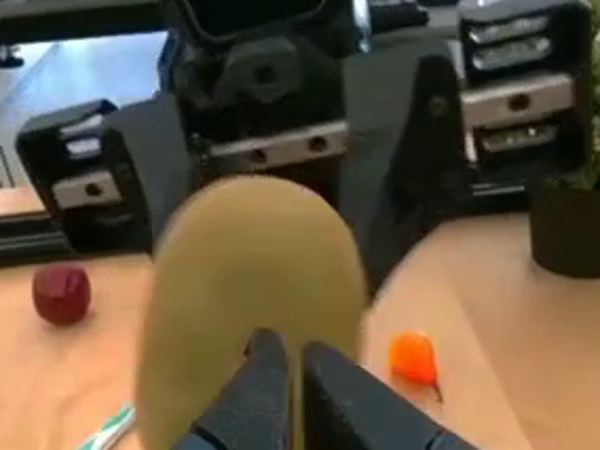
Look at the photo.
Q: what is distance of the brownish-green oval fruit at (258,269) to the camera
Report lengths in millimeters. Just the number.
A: 127
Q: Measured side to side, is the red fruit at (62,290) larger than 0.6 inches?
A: yes
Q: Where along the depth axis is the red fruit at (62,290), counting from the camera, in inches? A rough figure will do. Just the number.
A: 20
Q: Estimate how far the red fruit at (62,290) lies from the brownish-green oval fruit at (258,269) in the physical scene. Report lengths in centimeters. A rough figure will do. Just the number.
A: 40
